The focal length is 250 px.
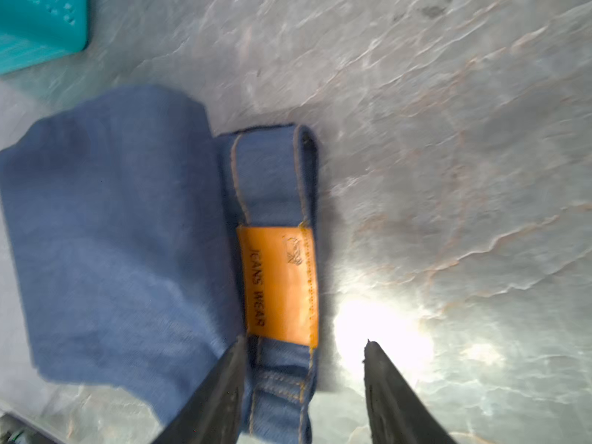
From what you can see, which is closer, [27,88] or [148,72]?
[148,72]

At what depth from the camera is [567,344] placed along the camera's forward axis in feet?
0.367

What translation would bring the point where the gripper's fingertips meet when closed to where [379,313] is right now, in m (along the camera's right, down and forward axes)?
(0.049, 0.003, 0.052)

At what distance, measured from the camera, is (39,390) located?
0.375 m

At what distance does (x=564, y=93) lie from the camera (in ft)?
0.343

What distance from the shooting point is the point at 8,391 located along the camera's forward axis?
42.8 centimetres

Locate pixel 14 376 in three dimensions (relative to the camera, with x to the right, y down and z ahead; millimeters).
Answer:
(-453, 232, 415)

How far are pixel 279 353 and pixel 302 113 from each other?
140mm

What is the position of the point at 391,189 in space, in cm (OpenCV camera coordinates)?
(5.4, -1.7, 13.9)

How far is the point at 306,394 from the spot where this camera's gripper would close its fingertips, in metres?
0.067

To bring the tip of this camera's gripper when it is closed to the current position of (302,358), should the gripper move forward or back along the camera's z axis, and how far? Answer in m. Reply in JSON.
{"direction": "forward", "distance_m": 0.051}

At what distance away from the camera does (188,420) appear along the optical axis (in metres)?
0.059

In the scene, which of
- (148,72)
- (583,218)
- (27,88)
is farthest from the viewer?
(27,88)

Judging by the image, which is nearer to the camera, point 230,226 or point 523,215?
point 523,215

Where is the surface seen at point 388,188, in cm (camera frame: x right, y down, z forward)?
(5.2, -1.8, 13.9)

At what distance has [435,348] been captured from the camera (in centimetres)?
13.6

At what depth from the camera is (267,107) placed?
168mm

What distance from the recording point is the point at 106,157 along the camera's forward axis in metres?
0.141

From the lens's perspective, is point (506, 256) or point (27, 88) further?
point (27, 88)

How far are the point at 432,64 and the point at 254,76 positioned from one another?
0.111 meters

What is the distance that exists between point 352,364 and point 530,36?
18.4 centimetres

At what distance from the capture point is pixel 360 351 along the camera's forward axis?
0.155 metres

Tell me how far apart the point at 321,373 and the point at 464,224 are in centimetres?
12.4

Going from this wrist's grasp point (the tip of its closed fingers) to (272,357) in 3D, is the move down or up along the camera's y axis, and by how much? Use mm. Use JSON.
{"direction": "down", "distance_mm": 29}

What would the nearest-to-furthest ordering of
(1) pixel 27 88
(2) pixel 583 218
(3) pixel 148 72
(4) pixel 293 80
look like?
(2) pixel 583 218 → (4) pixel 293 80 → (3) pixel 148 72 → (1) pixel 27 88

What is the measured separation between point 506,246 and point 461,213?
2.4cm

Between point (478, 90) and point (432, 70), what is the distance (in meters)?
0.024
